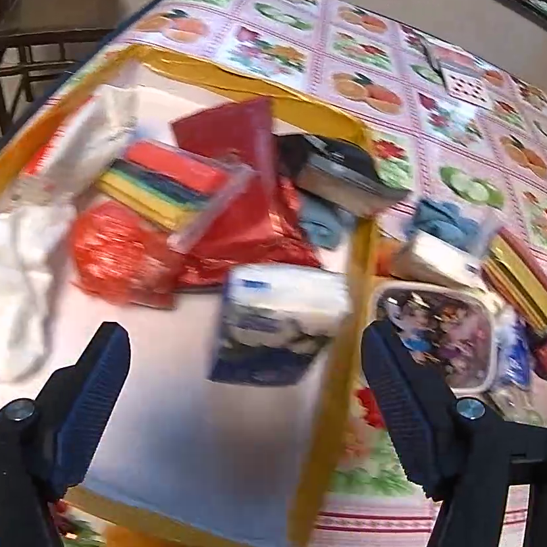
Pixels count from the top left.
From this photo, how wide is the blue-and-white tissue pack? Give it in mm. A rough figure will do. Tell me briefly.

Just about 51 mm.

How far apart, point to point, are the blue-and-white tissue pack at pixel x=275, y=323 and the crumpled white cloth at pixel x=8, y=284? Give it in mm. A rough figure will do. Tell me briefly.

My estimate is 130 mm.

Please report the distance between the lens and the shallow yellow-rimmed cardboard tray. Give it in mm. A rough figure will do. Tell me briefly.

Maybe 186 mm.

